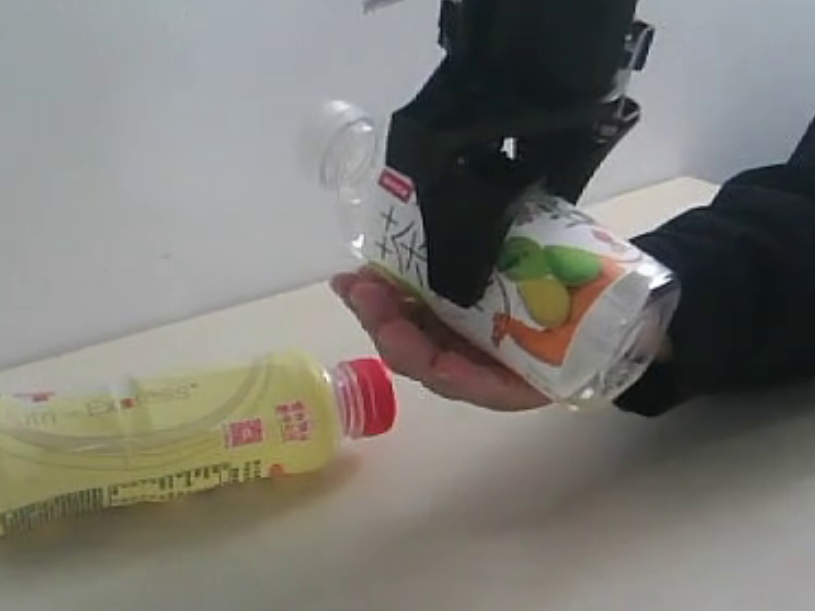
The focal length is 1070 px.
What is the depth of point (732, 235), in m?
0.579
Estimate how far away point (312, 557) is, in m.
0.489
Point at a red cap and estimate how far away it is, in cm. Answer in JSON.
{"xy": [366, 395], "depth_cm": 53.8}
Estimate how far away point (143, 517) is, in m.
0.509
